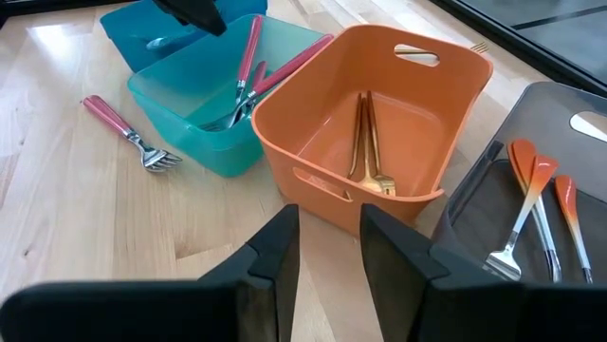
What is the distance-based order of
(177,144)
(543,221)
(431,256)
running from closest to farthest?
1. (431,256)
2. (543,221)
3. (177,144)

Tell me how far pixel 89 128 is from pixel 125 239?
0.163 metres

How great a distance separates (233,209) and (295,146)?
8.2 centimetres

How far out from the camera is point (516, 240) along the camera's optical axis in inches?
9.04

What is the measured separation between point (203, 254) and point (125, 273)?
58 millimetres

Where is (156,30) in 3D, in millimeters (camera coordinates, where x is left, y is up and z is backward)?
(201, 190, -417)

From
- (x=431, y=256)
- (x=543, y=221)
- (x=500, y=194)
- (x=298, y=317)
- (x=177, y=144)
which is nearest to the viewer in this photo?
(x=431, y=256)

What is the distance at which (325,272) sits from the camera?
23.0 cm

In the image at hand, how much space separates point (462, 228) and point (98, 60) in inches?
19.63

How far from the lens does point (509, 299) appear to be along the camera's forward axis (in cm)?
4.1

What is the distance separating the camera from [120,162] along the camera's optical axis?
302mm

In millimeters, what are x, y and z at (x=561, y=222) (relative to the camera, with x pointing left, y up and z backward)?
(-209, -43, -246)

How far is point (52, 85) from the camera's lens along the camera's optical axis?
0.388 meters

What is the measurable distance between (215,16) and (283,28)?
13.6 centimetres

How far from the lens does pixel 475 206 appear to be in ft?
0.861

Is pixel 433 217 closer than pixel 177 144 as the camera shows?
Yes

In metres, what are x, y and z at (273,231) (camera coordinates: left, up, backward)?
(0.008, -0.016, -0.081)

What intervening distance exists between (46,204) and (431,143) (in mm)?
364

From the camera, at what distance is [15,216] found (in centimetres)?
26.2

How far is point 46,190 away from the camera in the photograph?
0.280 m

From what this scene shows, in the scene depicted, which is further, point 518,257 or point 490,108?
point 490,108

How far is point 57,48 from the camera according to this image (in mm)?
450

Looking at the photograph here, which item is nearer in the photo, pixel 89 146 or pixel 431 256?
pixel 431 256
